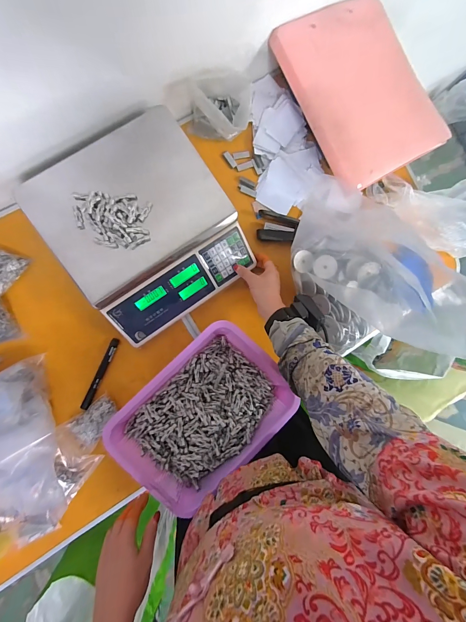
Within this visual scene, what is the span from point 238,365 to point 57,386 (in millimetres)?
341

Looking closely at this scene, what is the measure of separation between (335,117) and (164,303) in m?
0.45

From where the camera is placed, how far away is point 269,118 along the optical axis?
0.57 metres

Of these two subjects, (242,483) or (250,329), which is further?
(250,329)

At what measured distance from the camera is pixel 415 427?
0.896 feet

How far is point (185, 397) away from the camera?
517mm

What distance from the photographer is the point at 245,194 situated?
0.59 meters

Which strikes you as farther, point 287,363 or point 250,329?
point 250,329

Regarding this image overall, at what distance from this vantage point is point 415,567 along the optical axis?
16.5cm

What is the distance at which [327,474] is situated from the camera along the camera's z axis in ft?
1.30

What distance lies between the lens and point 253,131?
0.58 m

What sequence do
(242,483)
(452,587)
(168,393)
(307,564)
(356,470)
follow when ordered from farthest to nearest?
(168,393) → (242,483) → (356,470) → (307,564) → (452,587)

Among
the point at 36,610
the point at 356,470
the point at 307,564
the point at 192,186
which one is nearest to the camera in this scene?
the point at 307,564

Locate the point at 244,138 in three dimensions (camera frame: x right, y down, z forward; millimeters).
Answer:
(25, -361, 581)

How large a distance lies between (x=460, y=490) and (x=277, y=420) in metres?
0.34

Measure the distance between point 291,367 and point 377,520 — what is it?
22.2 cm

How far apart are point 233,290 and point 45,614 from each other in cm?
82.3

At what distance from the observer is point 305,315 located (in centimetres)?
45.5

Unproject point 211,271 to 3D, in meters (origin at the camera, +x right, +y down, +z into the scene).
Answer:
(-0.041, -0.074, 0.525)

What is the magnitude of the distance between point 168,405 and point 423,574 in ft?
1.37

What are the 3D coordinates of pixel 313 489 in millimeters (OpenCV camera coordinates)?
(95, 212, 331)

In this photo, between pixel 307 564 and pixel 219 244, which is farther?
pixel 219 244

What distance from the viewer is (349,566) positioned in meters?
0.18
